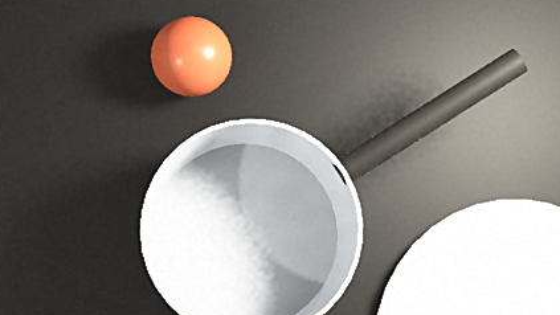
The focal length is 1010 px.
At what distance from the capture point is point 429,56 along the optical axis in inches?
35.81

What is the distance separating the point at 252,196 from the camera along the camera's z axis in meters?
0.872

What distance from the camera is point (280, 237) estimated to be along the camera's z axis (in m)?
0.870

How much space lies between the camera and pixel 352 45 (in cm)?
90.4

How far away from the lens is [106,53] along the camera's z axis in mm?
881

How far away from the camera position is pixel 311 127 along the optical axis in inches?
35.03

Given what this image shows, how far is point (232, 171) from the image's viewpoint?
87.4 cm

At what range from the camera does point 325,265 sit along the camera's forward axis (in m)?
0.870

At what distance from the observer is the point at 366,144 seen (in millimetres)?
795
